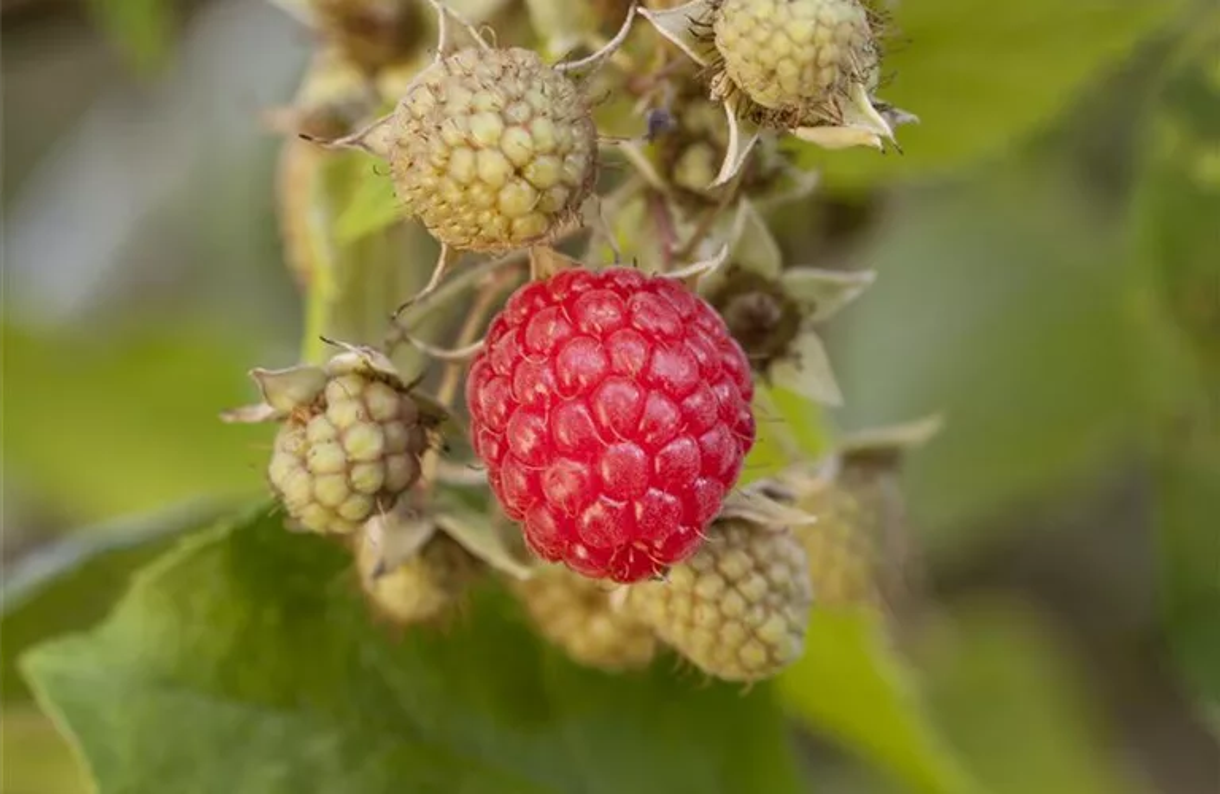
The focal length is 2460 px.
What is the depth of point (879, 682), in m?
0.226
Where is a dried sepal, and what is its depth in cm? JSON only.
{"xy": [825, 289], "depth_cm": 18.1}
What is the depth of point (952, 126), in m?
0.233
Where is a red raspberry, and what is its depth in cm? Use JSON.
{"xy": [612, 418], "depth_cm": 15.8}
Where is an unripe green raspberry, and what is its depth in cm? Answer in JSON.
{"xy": [493, 150], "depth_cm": 15.5}
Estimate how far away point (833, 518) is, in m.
0.193
